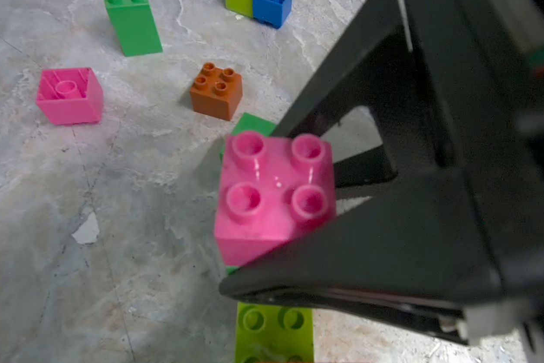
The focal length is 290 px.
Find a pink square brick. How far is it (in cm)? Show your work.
Position in the image: (277, 173)
Endpoints: (274, 248), (279, 137)
Size in pixels = √((279 - 274)² + (248 - 137)²) = 111 px
Physical size ≈ 2.9 cm
Distance = focal length × physical size / size in pixels = 290 × 2.9 / 111 = 7.6 cm
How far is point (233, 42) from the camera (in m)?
0.29
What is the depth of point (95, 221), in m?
0.19
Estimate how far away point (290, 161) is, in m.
0.08
